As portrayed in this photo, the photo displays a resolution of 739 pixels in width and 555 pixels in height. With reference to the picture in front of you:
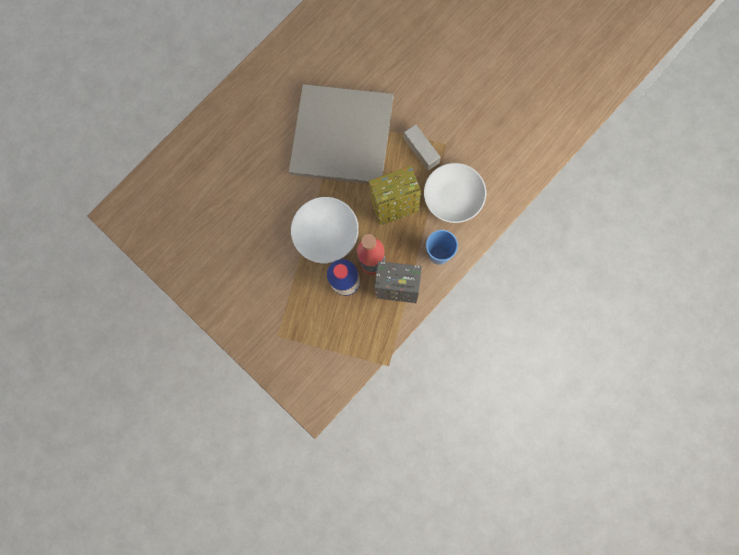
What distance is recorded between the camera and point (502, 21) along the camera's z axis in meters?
1.59

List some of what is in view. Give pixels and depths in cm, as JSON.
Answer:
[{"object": "box", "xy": [341, 134], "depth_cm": 153.1}, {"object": "bowl", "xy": [454, 192], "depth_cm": 151.2}, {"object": "bottle", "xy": [344, 277], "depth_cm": 135.2}]

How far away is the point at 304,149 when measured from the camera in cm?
152.8

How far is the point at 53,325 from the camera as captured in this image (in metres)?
2.37

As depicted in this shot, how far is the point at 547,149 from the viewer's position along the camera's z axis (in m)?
1.53

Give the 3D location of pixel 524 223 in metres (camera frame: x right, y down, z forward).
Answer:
(0.589, -0.206, 2.356)

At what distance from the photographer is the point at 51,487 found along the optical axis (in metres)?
2.27

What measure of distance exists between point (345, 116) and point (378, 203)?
1.036 feet

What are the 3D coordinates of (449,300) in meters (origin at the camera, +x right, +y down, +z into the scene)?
(0.300, 0.085, 2.319)

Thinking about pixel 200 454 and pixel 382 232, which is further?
pixel 200 454

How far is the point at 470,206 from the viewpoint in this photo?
150.0cm

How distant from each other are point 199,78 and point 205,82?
0.113ft

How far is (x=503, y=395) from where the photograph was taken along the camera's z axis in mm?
2251

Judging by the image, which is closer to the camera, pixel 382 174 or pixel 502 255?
pixel 382 174

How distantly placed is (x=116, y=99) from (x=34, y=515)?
1624mm

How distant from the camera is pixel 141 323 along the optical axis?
92.78 inches

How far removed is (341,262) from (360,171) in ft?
0.86

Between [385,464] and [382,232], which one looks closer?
[382,232]
